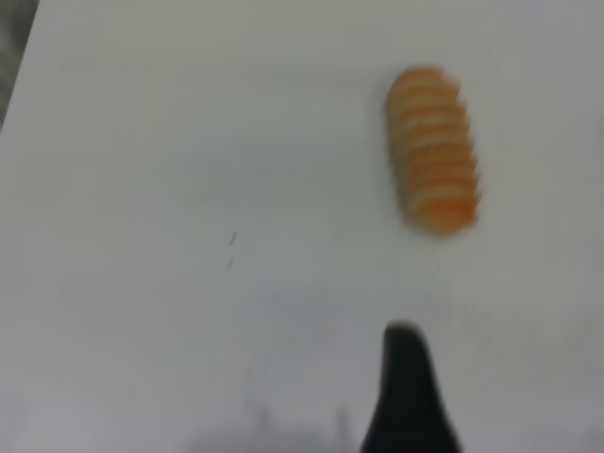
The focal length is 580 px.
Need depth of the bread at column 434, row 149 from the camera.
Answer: 45cm
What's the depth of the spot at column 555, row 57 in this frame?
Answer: 53cm
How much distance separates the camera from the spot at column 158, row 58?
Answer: 53cm
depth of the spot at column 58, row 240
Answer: 47cm
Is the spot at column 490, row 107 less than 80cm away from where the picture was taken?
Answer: yes
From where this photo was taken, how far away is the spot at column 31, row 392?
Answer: 43cm
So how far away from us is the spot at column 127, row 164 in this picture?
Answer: 49cm
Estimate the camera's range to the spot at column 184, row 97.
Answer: 51cm
